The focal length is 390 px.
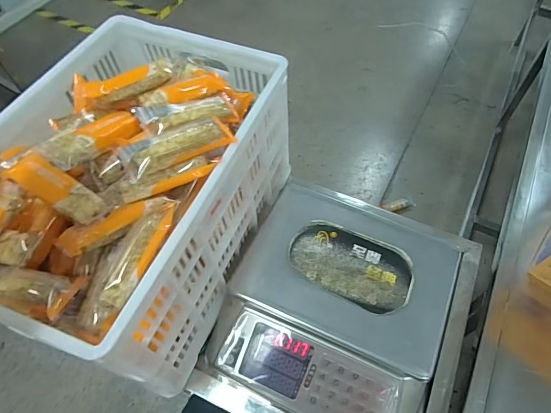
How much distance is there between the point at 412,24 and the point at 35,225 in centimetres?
203.3

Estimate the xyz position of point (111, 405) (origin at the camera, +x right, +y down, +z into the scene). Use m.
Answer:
(-0.433, 0.532, 1.077)

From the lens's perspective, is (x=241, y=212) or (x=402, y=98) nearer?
(x=241, y=212)

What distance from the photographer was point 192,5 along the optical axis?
2.031 meters

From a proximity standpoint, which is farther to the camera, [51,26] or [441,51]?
[51,26]

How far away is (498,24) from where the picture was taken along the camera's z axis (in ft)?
6.169

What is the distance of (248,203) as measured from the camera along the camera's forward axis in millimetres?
620

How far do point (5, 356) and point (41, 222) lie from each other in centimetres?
92.8

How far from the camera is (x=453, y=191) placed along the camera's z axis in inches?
53.65

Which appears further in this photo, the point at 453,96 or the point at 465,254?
the point at 453,96

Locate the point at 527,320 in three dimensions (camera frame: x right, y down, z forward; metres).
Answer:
(0.439, 0.199, 0.641)

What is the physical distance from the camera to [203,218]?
0.477m

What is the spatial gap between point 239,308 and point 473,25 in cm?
201.3

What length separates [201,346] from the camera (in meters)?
0.613

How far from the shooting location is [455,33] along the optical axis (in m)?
1.909

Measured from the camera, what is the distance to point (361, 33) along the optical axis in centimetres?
185.6

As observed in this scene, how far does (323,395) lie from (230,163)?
363 mm

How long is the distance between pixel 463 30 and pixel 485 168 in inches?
41.84

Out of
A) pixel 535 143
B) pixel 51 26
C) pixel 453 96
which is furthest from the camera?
pixel 51 26

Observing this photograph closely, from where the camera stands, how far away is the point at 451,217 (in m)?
1.305

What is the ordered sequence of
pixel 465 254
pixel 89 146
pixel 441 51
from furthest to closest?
pixel 441 51 → pixel 465 254 → pixel 89 146

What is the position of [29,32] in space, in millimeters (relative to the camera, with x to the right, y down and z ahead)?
(-1228, -876, 2068)

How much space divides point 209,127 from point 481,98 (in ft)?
4.979
